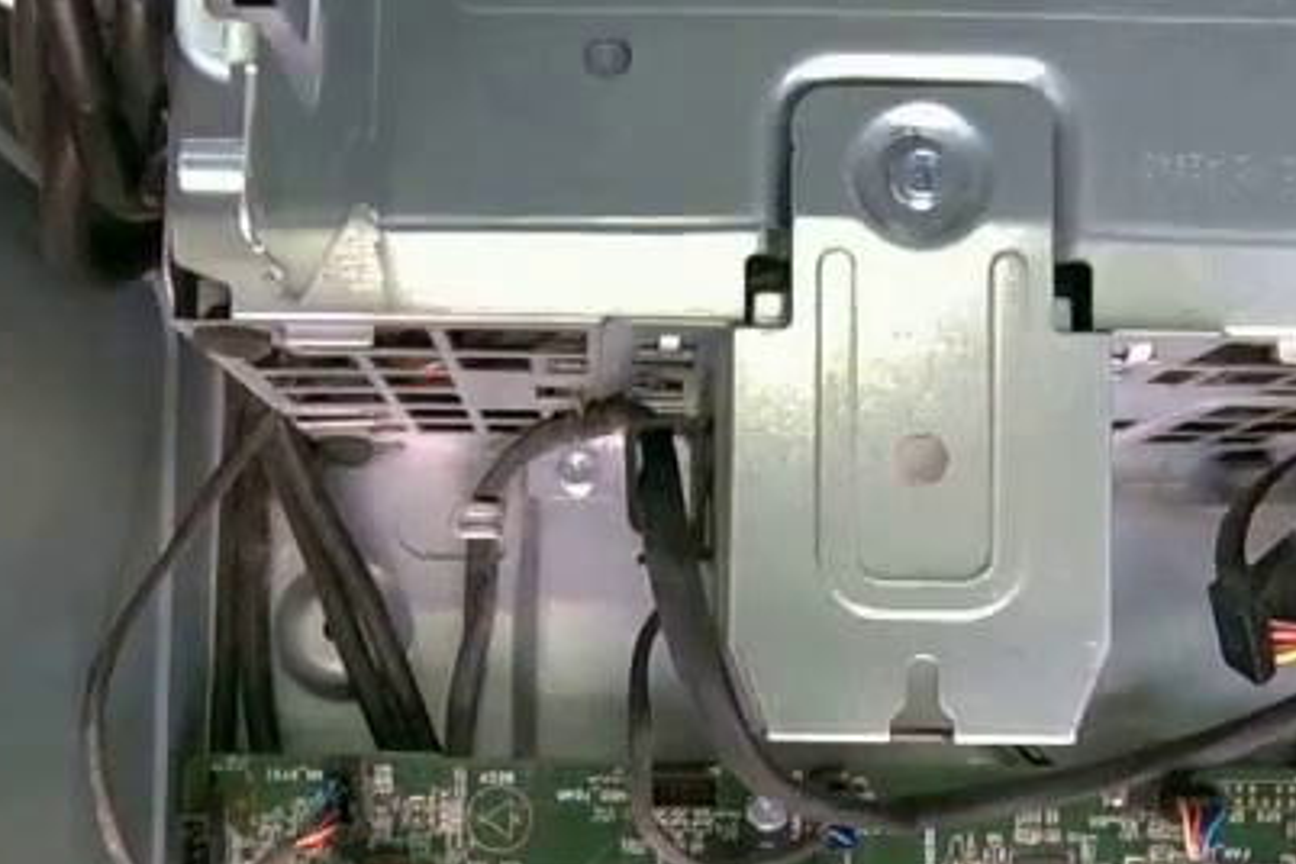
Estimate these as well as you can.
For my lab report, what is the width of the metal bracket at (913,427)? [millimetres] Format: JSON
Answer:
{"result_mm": 49}
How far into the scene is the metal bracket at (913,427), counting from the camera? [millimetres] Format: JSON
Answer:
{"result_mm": 163}
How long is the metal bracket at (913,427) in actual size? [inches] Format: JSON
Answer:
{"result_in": 3.3}
